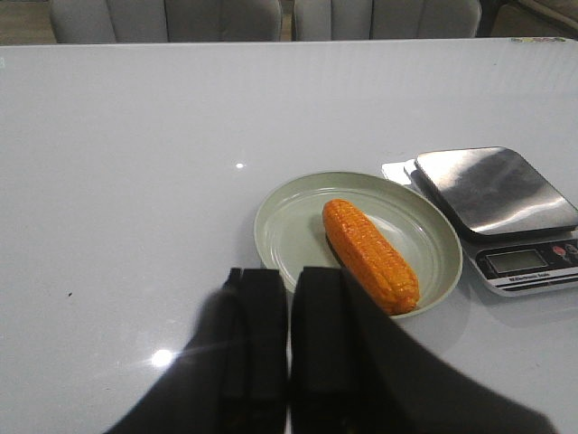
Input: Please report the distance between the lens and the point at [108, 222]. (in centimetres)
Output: 44.5 centimetres
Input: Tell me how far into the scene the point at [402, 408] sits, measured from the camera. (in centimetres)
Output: 6.3 centimetres
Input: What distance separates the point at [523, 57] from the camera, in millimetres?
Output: 898 millimetres
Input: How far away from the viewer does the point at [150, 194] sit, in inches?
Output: 19.0 inches
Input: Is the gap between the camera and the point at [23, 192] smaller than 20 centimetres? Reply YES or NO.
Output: NO
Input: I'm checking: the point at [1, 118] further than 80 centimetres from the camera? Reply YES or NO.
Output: NO
